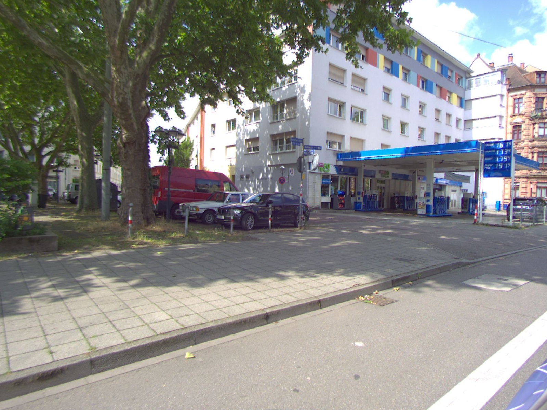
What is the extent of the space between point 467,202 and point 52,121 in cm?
4064

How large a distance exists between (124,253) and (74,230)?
14.9ft

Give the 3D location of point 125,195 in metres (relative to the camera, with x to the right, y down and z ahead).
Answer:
(-4.72, -0.28, 10.86)

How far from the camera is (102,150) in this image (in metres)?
14.0

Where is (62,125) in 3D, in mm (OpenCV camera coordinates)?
(-19323, -7043, 31113)

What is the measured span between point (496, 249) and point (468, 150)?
42.6 feet

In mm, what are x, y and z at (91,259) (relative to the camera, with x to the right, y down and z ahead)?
(-3464, 999, 6493)

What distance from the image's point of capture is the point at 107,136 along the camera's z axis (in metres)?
14.1

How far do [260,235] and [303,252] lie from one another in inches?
111

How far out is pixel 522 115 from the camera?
43294 millimetres

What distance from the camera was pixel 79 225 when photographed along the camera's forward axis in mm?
11865

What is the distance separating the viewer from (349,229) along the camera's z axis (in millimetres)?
14255

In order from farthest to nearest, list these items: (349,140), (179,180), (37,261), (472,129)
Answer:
(472,129), (349,140), (179,180), (37,261)

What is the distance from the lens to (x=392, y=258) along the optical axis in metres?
8.13

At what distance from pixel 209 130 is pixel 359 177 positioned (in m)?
19.7

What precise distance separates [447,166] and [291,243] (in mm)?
28005

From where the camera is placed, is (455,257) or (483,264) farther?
(455,257)

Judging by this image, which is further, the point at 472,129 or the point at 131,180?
the point at 472,129

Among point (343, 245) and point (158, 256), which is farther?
point (343, 245)

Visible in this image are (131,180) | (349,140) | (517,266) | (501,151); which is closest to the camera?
(517,266)

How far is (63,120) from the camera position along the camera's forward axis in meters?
29.8

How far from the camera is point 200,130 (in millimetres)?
44480

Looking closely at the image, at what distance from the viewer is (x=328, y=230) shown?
12872 millimetres
